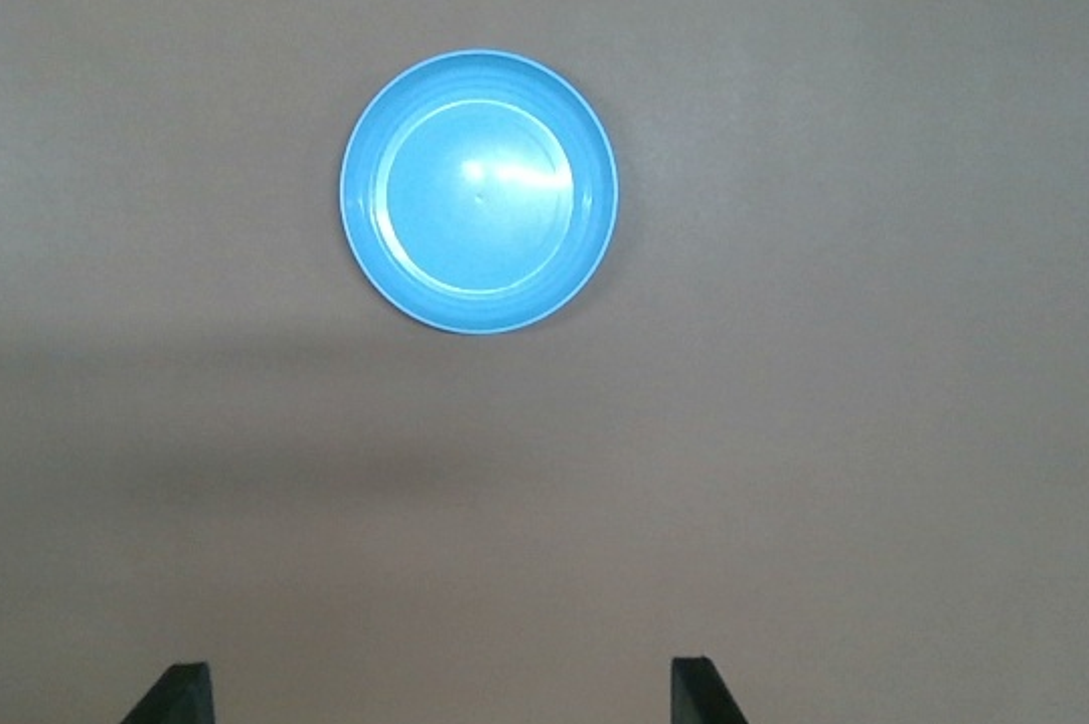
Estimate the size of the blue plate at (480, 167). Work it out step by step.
Physical span ≈ 19.7 cm
Opposite edges: (479, 51), (479, 332)
Span in the image = 332 - 51 = 281 px
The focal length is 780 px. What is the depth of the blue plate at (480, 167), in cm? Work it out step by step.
Distance from the camera = focal length * physical span / span in the image = 780 * 19.7 / 281 = 54.7 cm
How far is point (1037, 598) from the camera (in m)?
0.630
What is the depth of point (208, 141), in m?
0.570
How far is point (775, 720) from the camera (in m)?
0.656
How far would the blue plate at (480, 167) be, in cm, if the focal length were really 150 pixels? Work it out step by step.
Distance from the camera = focal length * physical span / span in the image = 150 * 19.7 / 281 = 10.5 cm
